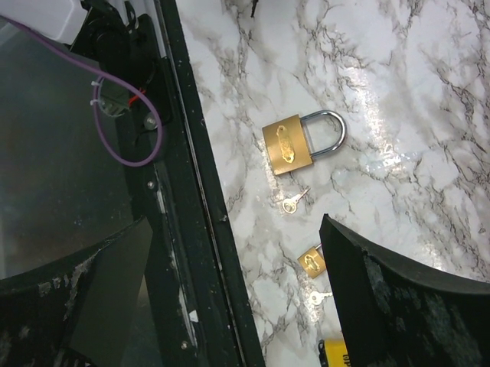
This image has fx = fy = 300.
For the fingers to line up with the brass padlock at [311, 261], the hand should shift 8 cm to the right.
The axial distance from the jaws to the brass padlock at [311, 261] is 8 cm.
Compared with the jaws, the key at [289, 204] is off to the right.
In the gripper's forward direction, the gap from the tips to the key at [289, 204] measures 15 cm.
